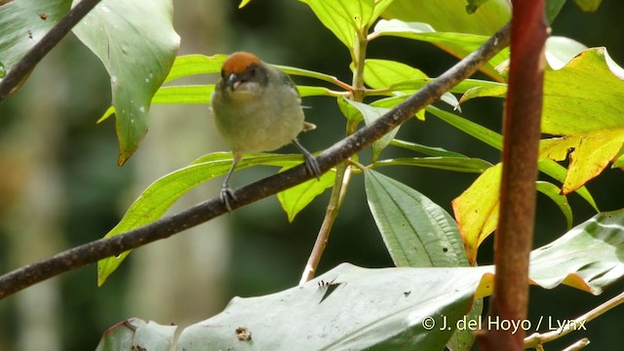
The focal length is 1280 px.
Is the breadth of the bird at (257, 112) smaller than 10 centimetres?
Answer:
yes
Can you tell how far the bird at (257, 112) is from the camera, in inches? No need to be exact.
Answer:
24 inches.
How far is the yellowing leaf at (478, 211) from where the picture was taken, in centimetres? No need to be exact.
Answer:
It's 51 centimetres away.
